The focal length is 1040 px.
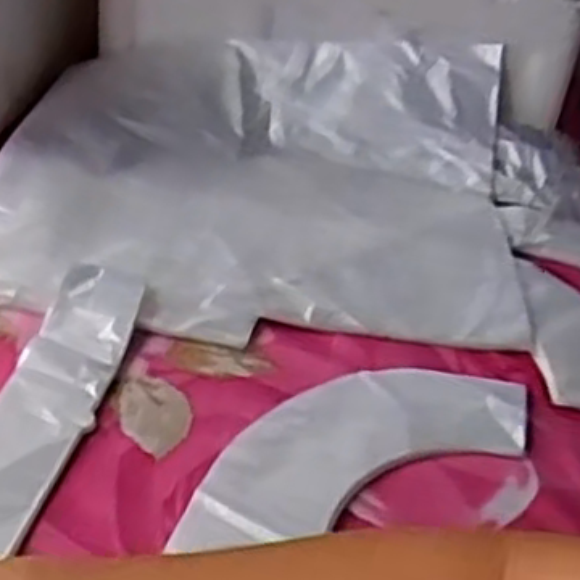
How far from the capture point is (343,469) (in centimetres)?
59.3

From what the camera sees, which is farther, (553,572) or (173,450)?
(173,450)

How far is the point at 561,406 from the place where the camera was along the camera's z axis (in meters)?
0.655

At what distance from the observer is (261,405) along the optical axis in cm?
62.6

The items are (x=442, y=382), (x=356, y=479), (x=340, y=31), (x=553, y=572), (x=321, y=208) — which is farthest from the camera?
(x=340, y=31)

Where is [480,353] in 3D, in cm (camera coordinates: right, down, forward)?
(12.3, 4.1, 68.5)

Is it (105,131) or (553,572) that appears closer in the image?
(553,572)

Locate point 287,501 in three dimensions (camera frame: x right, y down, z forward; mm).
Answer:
(-2, 115, 569)

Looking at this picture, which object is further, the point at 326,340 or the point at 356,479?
the point at 326,340

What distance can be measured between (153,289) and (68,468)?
15.3 cm

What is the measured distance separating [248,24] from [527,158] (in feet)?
0.810

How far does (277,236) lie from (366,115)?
159mm

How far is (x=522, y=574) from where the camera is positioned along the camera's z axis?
369mm

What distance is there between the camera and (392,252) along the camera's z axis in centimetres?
74.4

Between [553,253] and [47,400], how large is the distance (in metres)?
0.396

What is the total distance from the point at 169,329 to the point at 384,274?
157 millimetres

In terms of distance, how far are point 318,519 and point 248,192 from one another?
0.283 m

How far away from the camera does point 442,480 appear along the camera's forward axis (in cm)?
59.2

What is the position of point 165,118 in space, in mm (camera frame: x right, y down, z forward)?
(-100, -138, 827)

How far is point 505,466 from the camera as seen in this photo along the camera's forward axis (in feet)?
1.985

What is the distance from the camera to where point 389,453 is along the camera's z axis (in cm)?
60.4

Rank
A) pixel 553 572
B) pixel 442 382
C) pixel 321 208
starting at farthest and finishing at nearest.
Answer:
1. pixel 321 208
2. pixel 442 382
3. pixel 553 572

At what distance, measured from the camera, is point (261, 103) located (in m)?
0.840
